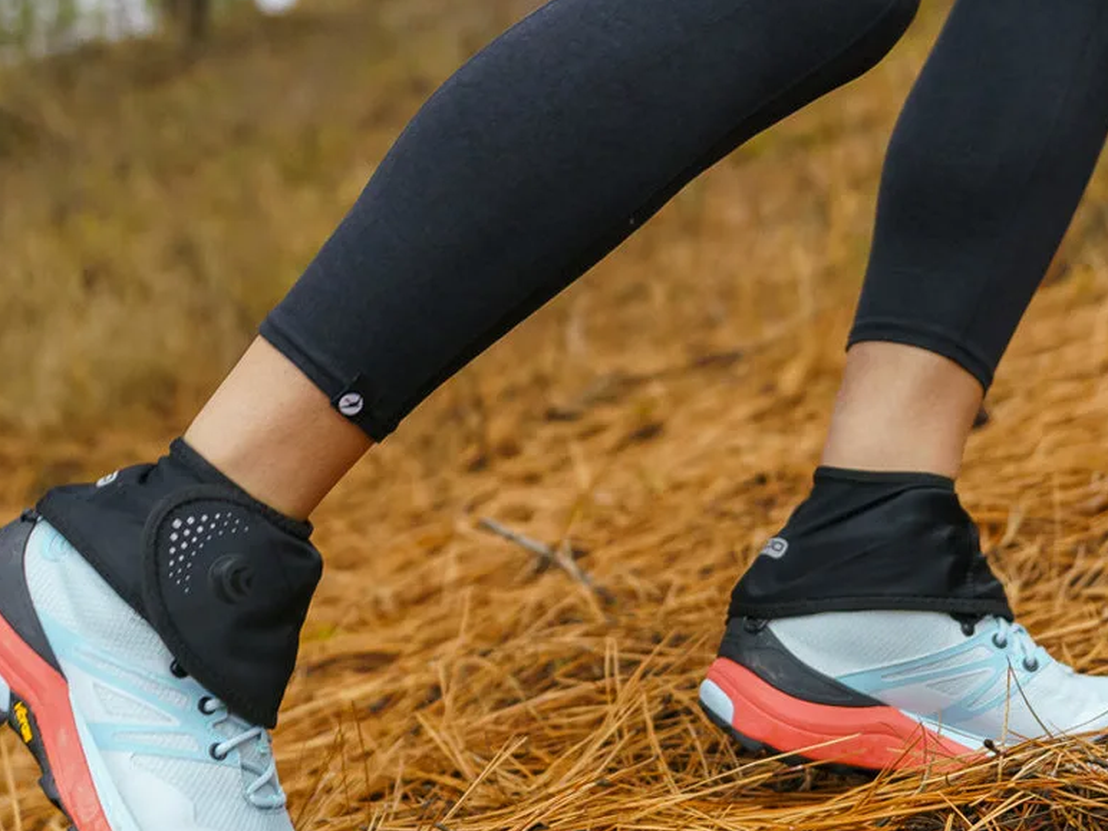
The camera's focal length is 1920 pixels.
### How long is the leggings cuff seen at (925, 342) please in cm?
About 8 centimeters

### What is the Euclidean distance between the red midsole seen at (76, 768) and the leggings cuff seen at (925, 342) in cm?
About 51 centimeters

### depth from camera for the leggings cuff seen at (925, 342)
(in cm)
About 108 centimeters

